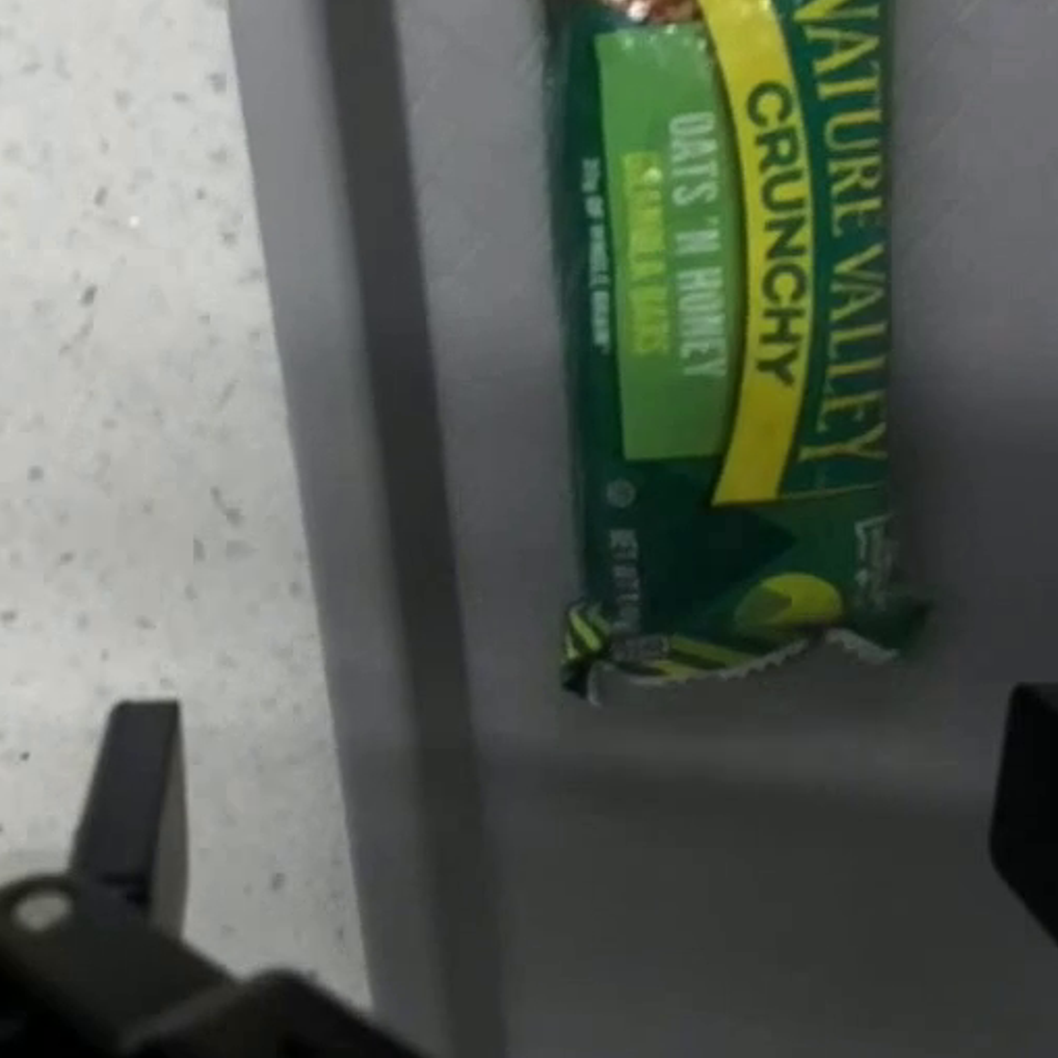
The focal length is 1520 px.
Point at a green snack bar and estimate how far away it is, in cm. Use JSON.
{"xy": [722, 3], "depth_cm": 17.5}
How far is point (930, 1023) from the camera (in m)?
0.248
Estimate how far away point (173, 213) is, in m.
0.213
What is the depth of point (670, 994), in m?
0.248
